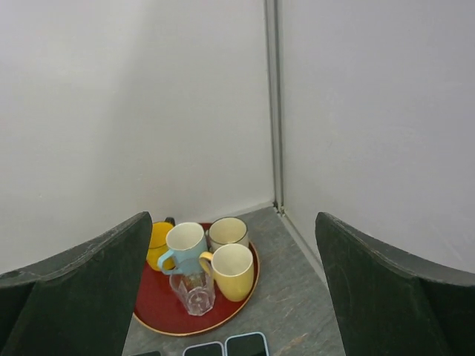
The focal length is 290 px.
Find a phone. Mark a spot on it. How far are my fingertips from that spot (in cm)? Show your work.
Where the fingertips would meet: at (232, 219), depth ≈ 14.9 cm
Phone: at (251, 344), depth ≈ 51.9 cm
Forward = object depth - fingertip depth = 51.9 - 14.9 = 37.0 cm
Right of the fingertips ≈ 2.9 cm
Down from the fingertips ≈ 27.8 cm
Total distance = √(forward² + right² + down²) = √(37.0² + 2.9² + 27.8²) = 46.4 cm
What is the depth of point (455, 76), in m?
0.290
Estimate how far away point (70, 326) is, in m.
0.077
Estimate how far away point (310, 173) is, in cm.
64.4
